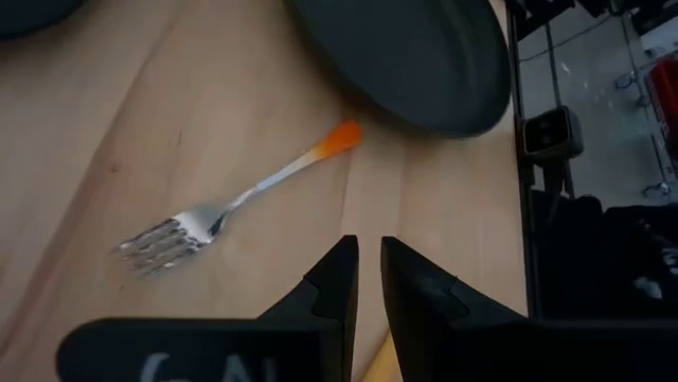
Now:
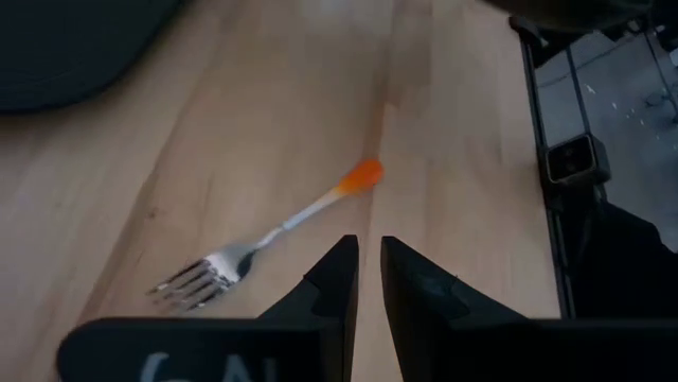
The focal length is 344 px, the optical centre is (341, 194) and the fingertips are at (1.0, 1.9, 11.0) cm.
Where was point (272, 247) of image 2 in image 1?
[245, 207]
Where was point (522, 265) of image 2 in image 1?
[493, 234]
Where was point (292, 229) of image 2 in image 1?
[266, 190]
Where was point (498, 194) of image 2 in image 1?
[474, 163]
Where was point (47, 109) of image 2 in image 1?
out of view
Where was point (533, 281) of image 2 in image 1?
[502, 249]
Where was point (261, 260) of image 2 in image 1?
[233, 220]
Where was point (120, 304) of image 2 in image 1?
[80, 260]
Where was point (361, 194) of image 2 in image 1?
[339, 157]
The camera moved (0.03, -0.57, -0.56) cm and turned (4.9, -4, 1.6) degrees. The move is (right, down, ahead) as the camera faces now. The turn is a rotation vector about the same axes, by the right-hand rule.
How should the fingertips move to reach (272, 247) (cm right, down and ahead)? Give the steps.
Match in image 1: (245, 207)
Lens distortion: small
With the camera's turn undone = (245, 207) rotated by (-4.9, 4, -1.6) degrees = (271, 238)
Shift in y = 238 - 247 = -9 px, too small to triangulate
Estimated depth ≈ 21.0 cm
Right of the camera = (x - centre x) · depth / focal length = (272 - 341) · 21.0 / 344 = -4.2 cm
Down from the camera = (y - centre y) · depth / focal length = (247 - 194) · 21.0 / 344 = 3.2 cm
Offset = (right, down, depth) - fingertips = (-4.2, 3.2, 21.0) - (1.0, 1.9, 11.0) = (-5.2, 1.3, 10.0) cm
Between the fingers? no
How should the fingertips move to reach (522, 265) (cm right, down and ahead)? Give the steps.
Match in image 1: (493, 234)
Lens distortion: small
With the camera's turn undone = (493, 234) rotated by (-4.9, 4, -1.6) degrees = (527, 261)
Shift in x = 527 - 522 = 5 px, too small to triangulate
Estimated depth ≈ 31.2 cm
Right of the camera ≈ 16.6 cm
Down from the camera ≈ 6.5 cm
Offset = (right, down, depth) - fingertips = (16.6, 6.5, 31.2) - (1.0, 1.9, 11.0) = (15.6, 4.6, 20.2) cm
Between the fingers? no
